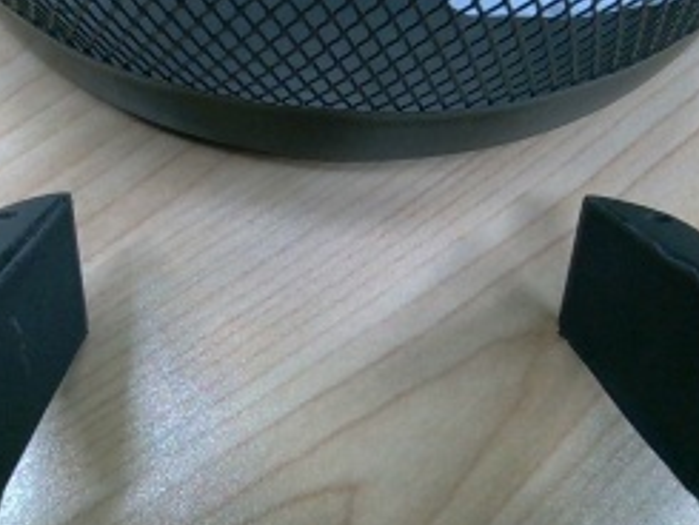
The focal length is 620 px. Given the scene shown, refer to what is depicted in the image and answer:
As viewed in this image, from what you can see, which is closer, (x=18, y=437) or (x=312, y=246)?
(x=18, y=437)

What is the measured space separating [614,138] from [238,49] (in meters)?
0.077

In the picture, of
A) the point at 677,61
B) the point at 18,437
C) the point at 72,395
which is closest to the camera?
the point at 18,437

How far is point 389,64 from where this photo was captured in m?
0.088

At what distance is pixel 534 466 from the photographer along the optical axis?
9.8 cm

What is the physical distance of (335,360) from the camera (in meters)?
0.102

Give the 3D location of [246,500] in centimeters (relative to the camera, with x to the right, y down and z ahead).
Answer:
(-1.5, 3.5, 9.2)

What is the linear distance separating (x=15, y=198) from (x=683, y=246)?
4.13 inches

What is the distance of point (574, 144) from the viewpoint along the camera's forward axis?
0.123m

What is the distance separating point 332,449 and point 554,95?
2.69 inches

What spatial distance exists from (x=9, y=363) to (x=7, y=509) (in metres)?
0.034

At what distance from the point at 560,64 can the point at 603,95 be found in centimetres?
2.5

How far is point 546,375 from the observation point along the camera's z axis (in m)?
0.104

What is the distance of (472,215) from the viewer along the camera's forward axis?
0.115 metres

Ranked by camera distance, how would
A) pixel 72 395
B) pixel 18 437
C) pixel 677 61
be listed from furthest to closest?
pixel 677 61
pixel 72 395
pixel 18 437

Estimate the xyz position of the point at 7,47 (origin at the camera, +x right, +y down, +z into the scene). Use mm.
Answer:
(-71, -45, 120)

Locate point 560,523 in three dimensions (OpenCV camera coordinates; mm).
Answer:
(31, 38, 96)

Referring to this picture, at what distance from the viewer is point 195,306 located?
0.103 m

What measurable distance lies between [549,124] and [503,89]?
2.3 cm

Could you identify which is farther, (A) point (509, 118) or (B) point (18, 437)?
(A) point (509, 118)

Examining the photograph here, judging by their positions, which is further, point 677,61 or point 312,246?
point 677,61

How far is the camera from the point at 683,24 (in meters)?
0.103

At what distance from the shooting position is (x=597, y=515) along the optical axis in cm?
9.7
